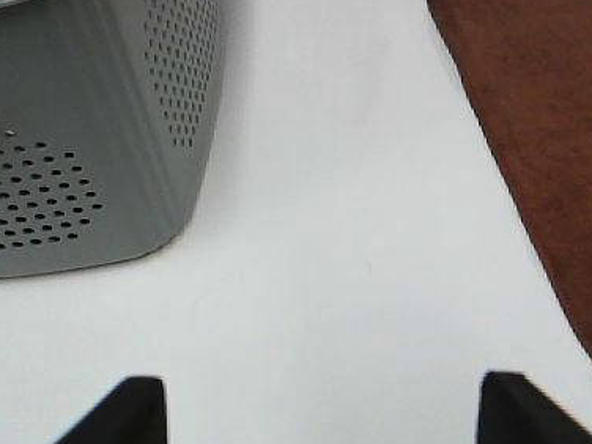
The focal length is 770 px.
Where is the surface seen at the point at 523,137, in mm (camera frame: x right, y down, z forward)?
(145, -54, 491)

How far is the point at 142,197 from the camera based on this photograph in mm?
434

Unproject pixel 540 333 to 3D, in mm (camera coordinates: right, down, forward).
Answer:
(128, 58, 403)

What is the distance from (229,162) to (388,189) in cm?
10.9

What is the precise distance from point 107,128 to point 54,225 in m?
0.08

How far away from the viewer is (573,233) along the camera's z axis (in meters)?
0.44

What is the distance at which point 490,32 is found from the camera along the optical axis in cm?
56.3

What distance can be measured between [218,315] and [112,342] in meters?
0.06

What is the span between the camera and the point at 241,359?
1.365 feet

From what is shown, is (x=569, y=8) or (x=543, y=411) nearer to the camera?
(x=543, y=411)

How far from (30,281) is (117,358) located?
0.09m

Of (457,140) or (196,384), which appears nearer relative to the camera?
(196,384)

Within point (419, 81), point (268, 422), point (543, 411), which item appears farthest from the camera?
point (419, 81)

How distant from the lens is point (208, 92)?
51.9cm

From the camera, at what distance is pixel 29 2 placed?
0.32 meters

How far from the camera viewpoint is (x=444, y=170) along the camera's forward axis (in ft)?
1.59

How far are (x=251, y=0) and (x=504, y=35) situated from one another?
20.5 centimetres

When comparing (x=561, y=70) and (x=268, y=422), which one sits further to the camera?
(x=561, y=70)

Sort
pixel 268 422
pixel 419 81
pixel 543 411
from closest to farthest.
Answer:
pixel 543 411
pixel 268 422
pixel 419 81

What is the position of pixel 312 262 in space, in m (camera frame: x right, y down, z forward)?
(0.010, 0.023, 0.452)

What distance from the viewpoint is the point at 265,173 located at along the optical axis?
1.652 ft

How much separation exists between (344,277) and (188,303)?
0.09 metres

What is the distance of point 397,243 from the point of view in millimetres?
453
